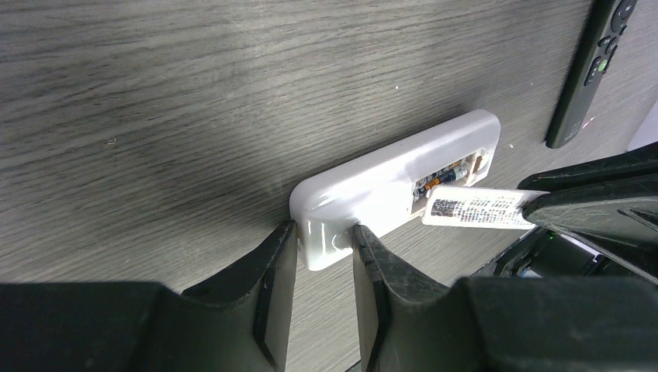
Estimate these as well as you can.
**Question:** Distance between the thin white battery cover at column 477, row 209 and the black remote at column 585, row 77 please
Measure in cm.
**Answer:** 17.6 cm.

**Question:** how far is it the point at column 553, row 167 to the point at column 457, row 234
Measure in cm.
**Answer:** 16.4 cm.

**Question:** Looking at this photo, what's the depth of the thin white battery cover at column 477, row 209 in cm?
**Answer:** 16.4 cm.

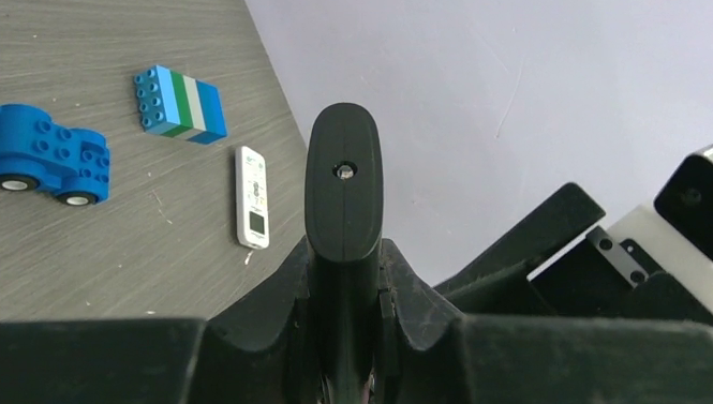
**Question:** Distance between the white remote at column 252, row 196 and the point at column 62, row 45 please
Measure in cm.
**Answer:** 25.8 cm.

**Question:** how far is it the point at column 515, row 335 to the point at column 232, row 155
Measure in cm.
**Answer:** 60.1 cm.

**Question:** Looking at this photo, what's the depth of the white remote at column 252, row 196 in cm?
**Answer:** 58.2 cm.

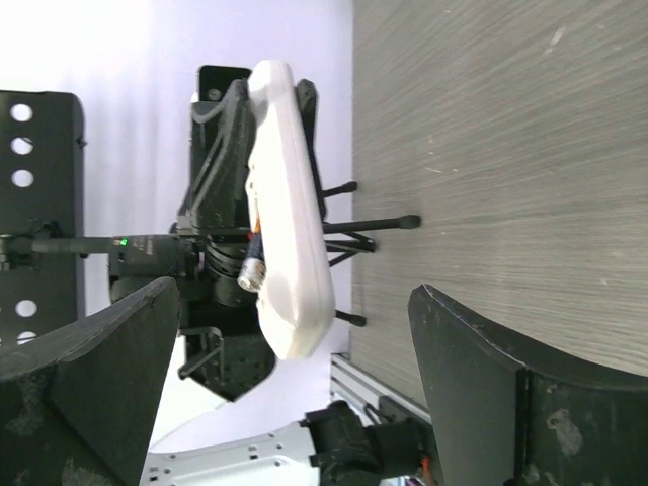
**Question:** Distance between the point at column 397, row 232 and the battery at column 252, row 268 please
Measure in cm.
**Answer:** 47.3 cm.

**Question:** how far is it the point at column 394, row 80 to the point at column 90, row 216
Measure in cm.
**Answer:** 51.9 cm.

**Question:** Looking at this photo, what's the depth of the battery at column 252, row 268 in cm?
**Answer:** 16.5 cm.

